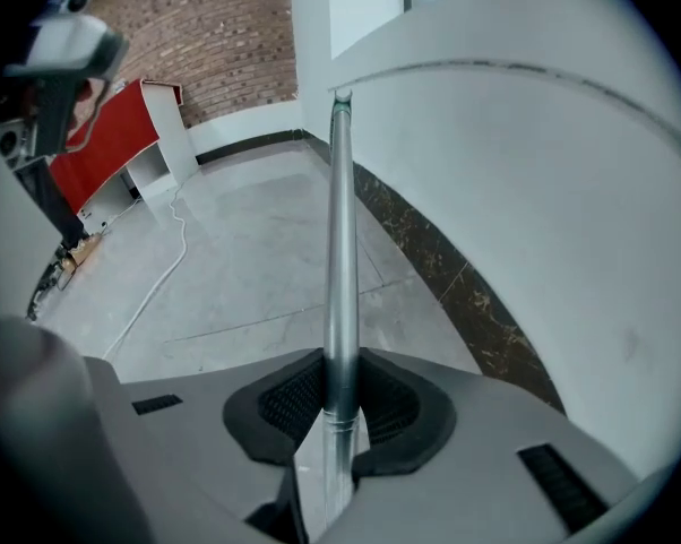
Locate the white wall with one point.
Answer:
(527, 204)

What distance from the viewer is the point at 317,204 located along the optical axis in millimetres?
472

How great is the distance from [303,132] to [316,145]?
22.09 inches

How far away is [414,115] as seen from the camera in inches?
6.95

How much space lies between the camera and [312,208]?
17.97 inches

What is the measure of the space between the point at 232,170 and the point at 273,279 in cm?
96.1

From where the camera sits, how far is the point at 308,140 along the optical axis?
106.6cm

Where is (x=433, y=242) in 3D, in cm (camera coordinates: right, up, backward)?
(14.2, 4.4, -23.8)

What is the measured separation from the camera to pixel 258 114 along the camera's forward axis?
3.465ft

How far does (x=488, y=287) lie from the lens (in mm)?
160

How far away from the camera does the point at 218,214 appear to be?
0.483 metres

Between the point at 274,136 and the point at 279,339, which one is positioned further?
the point at 274,136

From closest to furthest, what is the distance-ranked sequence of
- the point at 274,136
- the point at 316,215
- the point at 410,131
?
the point at 410,131
the point at 316,215
the point at 274,136

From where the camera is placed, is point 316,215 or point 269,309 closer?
point 269,309

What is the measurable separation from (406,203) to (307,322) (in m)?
0.260

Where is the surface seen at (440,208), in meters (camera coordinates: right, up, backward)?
(0.136, 0.086, -0.203)

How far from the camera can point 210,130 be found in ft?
3.261

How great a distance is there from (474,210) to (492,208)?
0.023 m
